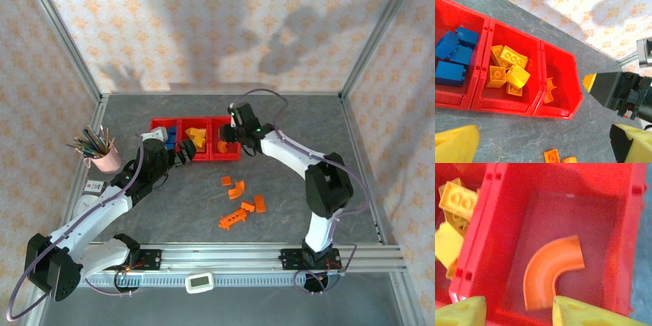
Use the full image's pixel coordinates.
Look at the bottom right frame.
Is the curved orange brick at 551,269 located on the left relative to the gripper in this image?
Nope
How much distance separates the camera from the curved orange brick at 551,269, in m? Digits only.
0.209
